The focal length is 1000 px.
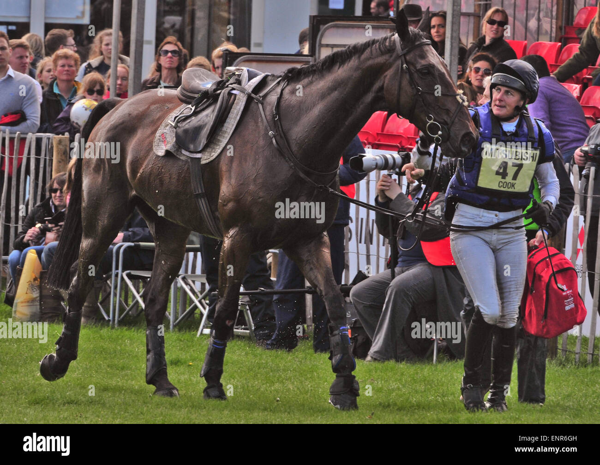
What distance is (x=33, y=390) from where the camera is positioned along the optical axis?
7.02 metres

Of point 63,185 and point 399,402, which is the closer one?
point 399,402

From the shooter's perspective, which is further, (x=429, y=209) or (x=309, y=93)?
(x=429, y=209)

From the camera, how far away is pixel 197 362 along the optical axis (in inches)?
325

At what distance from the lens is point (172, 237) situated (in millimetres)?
7445

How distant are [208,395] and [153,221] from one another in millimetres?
1565

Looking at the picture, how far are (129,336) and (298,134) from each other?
396cm

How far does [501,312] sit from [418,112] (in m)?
1.47

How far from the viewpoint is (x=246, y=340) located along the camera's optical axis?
30.9ft

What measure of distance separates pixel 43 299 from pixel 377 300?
3.67 meters

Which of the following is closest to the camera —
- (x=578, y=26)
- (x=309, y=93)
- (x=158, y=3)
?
(x=309, y=93)

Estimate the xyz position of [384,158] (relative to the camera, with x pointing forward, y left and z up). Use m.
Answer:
(6.61, -0.56, 0.49)

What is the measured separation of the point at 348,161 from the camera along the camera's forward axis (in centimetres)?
793

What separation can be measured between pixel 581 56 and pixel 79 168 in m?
5.92

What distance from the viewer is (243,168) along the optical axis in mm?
6219

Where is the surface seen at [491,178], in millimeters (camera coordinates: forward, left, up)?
(6145, -1173, 333)

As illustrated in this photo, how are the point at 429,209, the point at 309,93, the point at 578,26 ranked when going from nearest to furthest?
the point at 309,93 < the point at 429,209 < the point at 578,26

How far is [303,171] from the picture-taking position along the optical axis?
6.10 metres

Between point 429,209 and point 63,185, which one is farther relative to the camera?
point 63,185

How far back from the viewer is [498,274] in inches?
248

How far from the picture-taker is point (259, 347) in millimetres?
9047

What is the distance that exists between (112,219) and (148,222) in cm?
35

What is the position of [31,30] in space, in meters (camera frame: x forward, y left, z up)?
(19.11, 5.12, 3.85)
